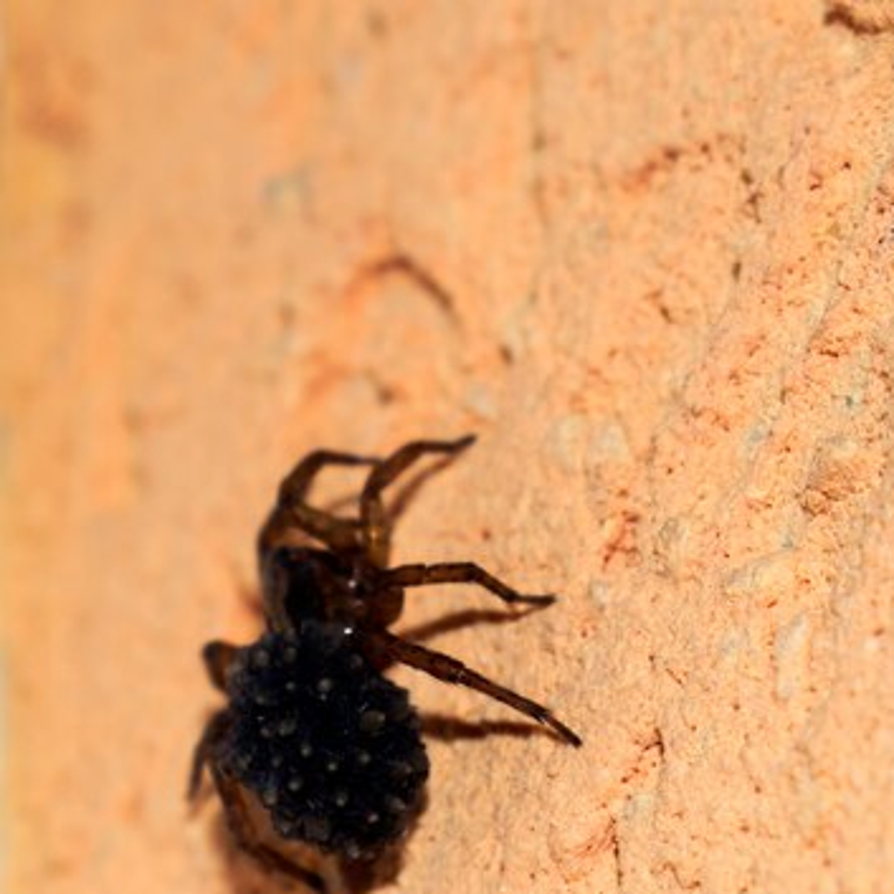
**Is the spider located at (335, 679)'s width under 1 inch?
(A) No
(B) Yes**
(B)

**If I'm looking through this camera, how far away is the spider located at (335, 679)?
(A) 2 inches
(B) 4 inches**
(B)

